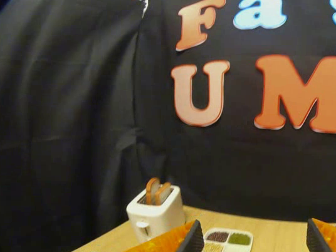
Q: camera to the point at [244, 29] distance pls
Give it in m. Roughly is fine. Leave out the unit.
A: 0.72
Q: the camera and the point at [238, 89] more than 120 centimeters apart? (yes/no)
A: No
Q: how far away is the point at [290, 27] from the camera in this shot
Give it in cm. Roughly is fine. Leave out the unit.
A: 59
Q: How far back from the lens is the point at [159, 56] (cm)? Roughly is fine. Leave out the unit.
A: 105
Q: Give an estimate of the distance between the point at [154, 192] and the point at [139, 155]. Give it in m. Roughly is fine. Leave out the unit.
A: 0.56
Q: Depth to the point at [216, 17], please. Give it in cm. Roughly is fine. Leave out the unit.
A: 80
